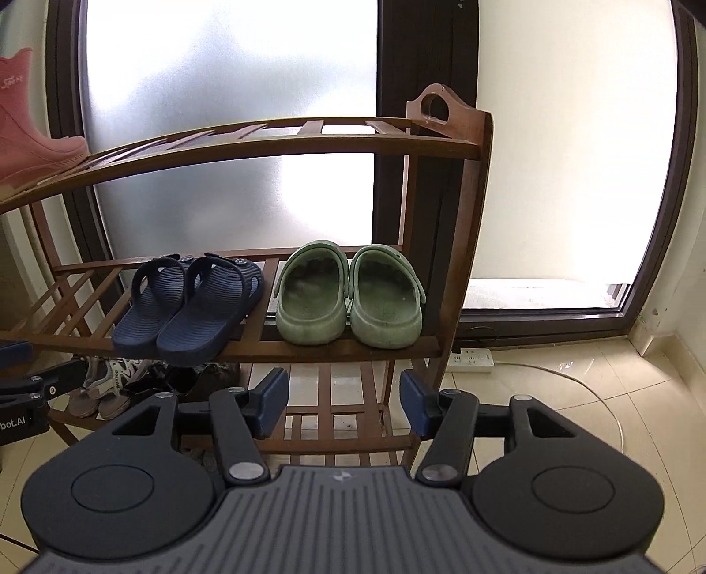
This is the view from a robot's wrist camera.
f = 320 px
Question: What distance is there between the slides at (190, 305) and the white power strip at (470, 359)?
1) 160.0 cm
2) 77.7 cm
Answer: 2

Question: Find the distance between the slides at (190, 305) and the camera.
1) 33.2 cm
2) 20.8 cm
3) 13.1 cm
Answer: 1

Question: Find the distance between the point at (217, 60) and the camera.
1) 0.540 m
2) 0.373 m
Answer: 1

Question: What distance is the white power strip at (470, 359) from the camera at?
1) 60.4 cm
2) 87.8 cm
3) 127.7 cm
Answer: 2

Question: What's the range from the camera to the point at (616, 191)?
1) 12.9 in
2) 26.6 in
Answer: 2

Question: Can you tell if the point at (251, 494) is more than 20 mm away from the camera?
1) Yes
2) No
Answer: 1

